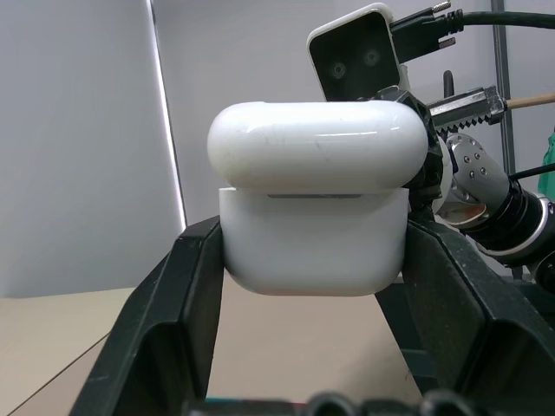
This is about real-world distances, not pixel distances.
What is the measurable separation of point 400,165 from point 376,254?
2.3cm

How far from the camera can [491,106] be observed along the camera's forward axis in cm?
14.0

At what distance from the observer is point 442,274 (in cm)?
7.1

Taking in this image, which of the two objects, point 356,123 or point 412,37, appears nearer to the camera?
point 356,123

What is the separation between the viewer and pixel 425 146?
0.250ft

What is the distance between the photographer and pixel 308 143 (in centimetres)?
7.2

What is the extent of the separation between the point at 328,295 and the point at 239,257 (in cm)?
2.5

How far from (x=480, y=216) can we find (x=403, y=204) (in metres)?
0.21

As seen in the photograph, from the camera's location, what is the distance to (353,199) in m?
0.09

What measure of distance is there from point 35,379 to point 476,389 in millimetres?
472

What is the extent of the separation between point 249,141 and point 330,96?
130 millimetres

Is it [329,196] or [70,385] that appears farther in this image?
[70,385]

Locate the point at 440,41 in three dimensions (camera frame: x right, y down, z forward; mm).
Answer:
(84, -87, 174)

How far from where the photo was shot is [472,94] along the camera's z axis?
14.4cm

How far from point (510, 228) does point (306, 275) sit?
0.25 meters

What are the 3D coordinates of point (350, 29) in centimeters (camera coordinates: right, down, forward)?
(3.7, -9.1, 17.1)

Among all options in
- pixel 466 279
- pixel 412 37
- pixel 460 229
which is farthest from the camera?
pixel 460 229

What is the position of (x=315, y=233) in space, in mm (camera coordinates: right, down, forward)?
(9, 6, 87)

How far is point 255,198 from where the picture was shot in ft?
0.28

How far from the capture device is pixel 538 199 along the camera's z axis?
0.877 ft

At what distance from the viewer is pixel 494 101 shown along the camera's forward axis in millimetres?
139

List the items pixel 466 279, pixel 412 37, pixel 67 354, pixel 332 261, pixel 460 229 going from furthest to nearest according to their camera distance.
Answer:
pixel 67 354 > pixel 460 229 > pixel 412 37 > pixel 332 261 > pixel 466 279

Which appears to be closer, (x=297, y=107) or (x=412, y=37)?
(x=297, y=107)
